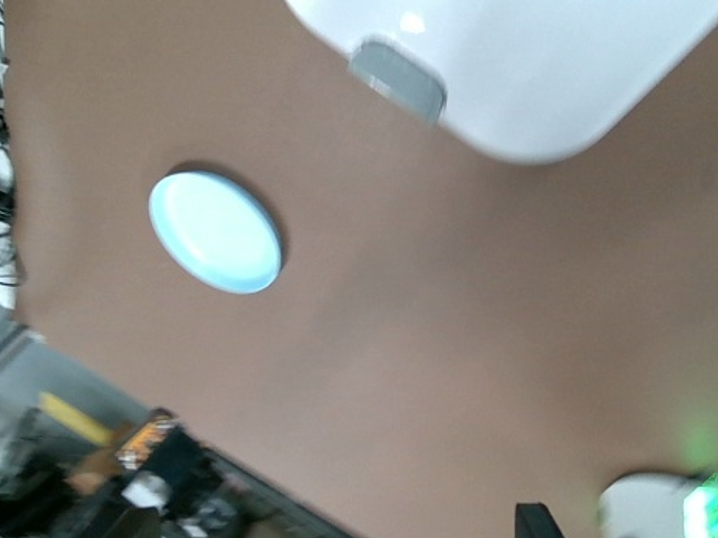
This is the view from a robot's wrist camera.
How much farther away does pixel (348, 441) sit than pixel (213, 247)?
=> 199 mm
Is the camera closer to pixel (242, 197) than to pixel (405, 445)? True or false?
=> True
Tell which is farther away: pixel (684, 75) or pixel (239, 107).
=> Pixel (239, 107)
Quick one: depth of pixel (78, 323)?
=> 1124 mm
